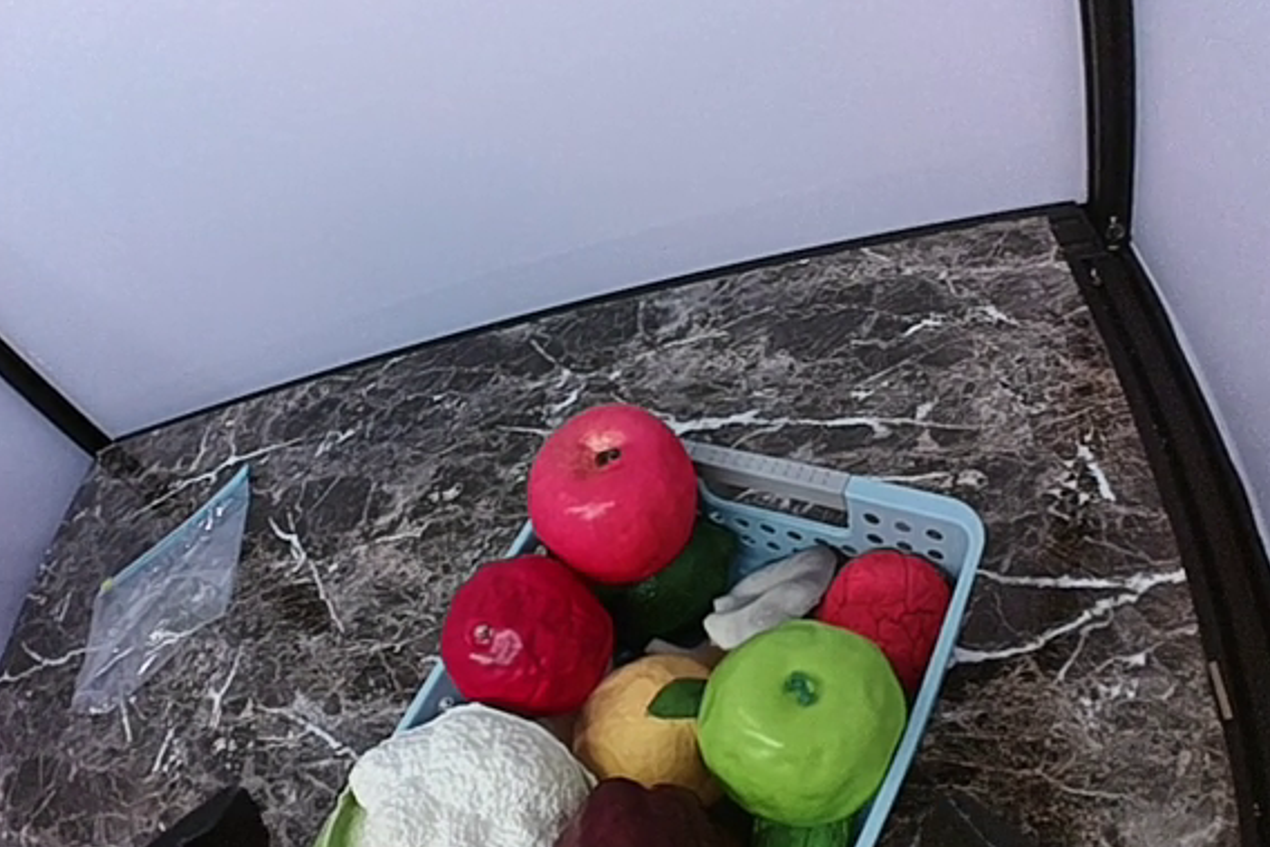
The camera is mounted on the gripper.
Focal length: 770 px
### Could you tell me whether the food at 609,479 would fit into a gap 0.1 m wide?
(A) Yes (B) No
(A) Yes

